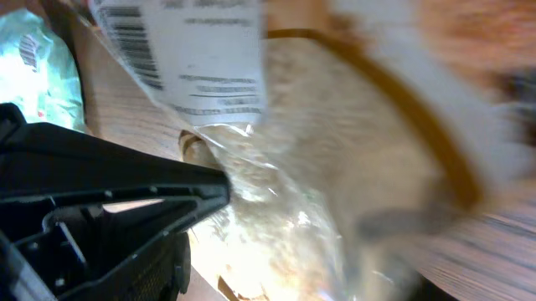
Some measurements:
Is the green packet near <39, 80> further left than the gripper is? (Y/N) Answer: Y
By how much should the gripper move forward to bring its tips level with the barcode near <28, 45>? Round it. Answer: 13 centimeters
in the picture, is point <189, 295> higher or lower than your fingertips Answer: lower
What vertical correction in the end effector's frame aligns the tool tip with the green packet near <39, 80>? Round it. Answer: up: 3 centimeters
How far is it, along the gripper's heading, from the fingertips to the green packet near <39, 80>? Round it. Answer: 14 centimeters
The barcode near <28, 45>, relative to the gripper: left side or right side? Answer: left
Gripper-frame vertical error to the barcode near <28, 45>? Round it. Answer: up: 6 centimeters
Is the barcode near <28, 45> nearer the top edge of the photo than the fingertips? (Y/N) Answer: Y
